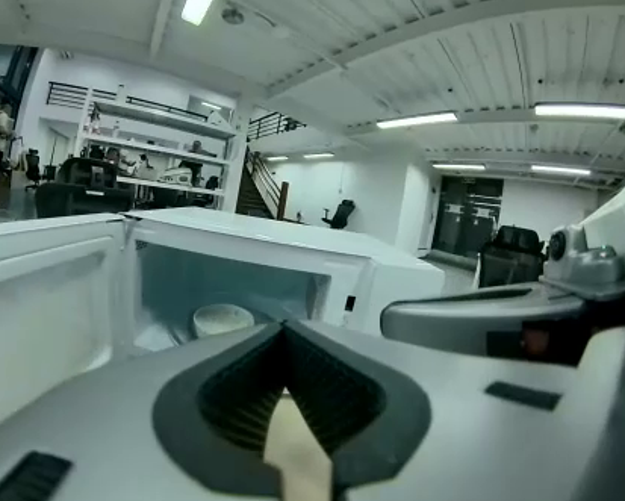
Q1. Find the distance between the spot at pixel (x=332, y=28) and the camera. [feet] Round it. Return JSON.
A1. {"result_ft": 6}

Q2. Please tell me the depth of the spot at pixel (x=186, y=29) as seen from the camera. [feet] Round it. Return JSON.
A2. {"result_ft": 5}

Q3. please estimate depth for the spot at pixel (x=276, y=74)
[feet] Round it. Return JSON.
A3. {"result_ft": 9}

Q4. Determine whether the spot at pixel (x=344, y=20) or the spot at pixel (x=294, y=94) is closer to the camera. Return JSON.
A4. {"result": "spot at pixel (x=344, y=20)"}

